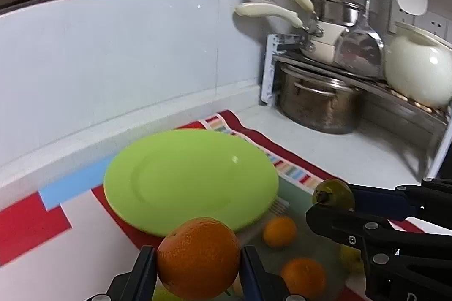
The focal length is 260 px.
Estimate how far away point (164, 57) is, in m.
0.37
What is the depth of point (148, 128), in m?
0.40
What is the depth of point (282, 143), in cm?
43.1
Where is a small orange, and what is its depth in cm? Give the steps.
Pixel: (280, 231)
Edge pixels: (279, 215), (279, 248)
Size in pixels = 248 - 215 = 33 px
Physical size ~ 3.3 cm
Depth = focal length * physical size / size in pixels = 260 * 3.3 / 33 = 26.0 cm
